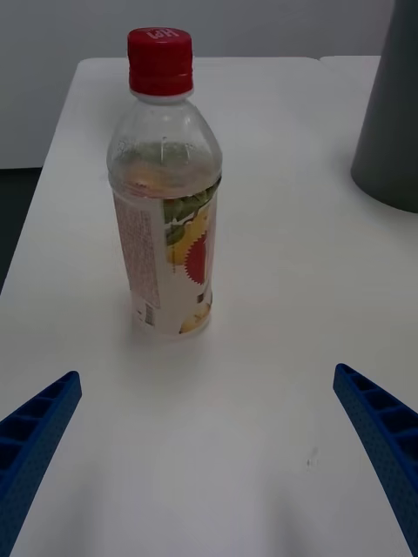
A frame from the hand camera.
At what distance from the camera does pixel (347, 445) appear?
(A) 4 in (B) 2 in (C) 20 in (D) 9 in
(D)
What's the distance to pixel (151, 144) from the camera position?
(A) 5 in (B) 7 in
(B)
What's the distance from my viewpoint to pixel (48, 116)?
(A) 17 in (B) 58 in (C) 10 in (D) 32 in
(B)
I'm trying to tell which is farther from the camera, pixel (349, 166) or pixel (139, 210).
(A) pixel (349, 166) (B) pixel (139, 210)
(A)
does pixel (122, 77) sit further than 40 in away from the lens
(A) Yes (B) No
(B)
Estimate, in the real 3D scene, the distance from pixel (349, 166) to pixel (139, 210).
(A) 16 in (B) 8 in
(A)
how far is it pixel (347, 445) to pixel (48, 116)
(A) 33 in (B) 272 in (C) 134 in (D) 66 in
(D)
